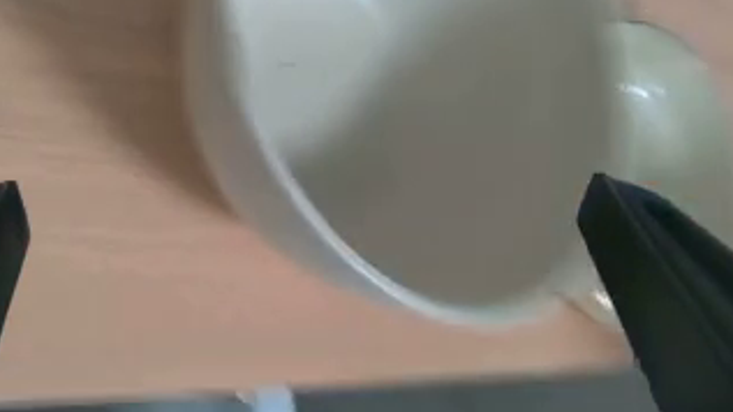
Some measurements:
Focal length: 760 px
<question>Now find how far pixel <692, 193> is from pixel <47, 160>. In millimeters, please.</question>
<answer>I get 302 millimeters.</answer>
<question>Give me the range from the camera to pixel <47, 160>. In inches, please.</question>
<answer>The depth is 7.4 inches.</answer>
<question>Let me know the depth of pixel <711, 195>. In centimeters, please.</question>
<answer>The depth is 37.6 centimeters.</answer>
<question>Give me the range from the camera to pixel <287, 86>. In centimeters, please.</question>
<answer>23.8 centimeters from the camera.</answer>
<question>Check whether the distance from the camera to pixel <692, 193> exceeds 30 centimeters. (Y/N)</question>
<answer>Y</answer>
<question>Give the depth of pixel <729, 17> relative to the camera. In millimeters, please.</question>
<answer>Pixel <729, 17> sits about 490 millimeters away.</answer>
